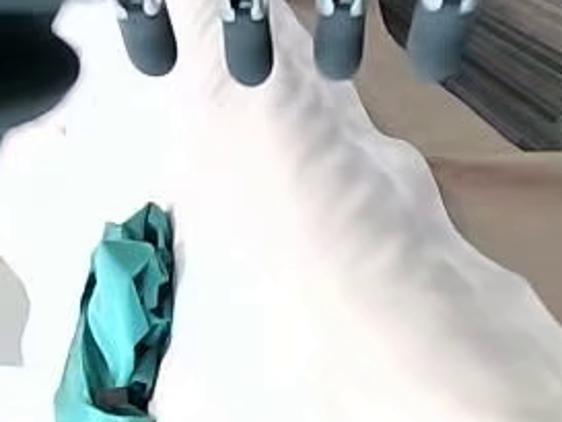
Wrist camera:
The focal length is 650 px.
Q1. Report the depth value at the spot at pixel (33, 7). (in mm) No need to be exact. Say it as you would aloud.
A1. sixty-six millimetres

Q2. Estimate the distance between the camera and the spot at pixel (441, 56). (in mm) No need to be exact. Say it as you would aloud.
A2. one hundred seventy-two millimetres

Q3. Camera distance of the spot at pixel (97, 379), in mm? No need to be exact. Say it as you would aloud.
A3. six hundred millimetres

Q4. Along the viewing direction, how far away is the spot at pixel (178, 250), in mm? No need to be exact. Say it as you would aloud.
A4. five hundred eighty-three millimetres

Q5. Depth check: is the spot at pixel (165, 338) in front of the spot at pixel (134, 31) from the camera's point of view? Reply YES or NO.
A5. NO

